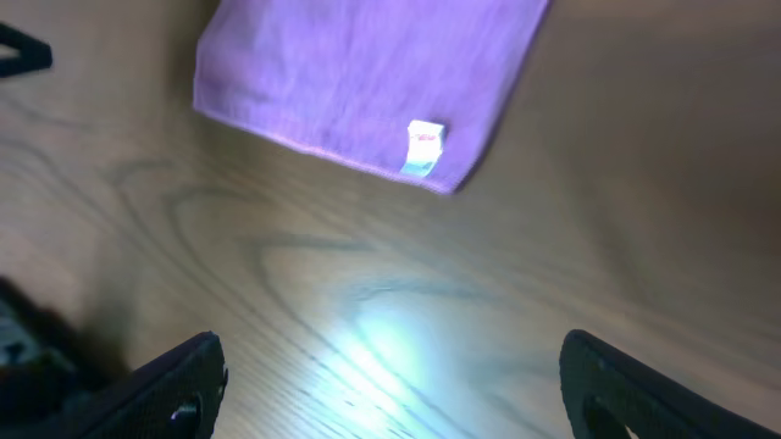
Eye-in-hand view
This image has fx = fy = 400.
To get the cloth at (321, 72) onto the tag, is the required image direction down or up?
Down
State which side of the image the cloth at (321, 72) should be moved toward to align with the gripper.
Right
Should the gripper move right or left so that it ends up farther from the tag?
Left
